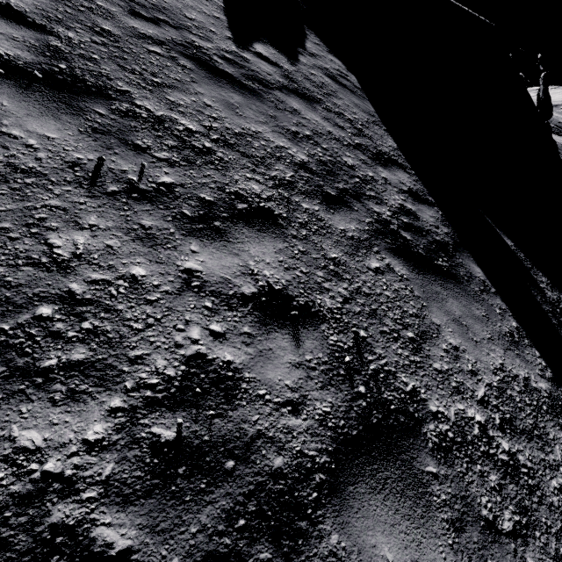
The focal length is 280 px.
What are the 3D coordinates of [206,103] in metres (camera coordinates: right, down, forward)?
(-0.97, -2.31, 3.66)

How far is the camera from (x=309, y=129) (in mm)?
4656

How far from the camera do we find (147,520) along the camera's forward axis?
4.15 ft

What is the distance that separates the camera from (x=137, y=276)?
190 centimetres

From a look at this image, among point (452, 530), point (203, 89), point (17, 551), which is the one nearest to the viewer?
point (17, 551)

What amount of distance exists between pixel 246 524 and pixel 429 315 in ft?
8.72

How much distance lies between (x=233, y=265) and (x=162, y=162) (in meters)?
1.27

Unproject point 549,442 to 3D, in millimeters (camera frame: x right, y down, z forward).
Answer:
(2672, 1605, 2799)

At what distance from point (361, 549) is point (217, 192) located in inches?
112

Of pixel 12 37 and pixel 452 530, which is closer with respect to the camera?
pixel 452 530

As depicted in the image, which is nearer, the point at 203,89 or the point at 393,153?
the point at 203,89

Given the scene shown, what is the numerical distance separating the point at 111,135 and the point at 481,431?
167 inches

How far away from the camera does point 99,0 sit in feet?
13.1

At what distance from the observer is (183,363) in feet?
5.62

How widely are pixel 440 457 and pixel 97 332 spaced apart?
8.35 ft

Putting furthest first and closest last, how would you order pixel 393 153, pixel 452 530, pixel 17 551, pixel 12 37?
pixel 393 153 > pixel 12 37 > pixel 452 530 > pixel 17 551

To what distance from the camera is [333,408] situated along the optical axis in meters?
1.97

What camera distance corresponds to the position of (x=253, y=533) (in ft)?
4.58

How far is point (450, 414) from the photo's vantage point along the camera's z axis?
243cm

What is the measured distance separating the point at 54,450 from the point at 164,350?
637mm

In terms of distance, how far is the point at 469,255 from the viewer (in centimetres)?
461

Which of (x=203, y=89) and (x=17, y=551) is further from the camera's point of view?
(x=203, y=89)

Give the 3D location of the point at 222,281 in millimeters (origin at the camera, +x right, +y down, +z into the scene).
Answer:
(-453, 3, 2182)
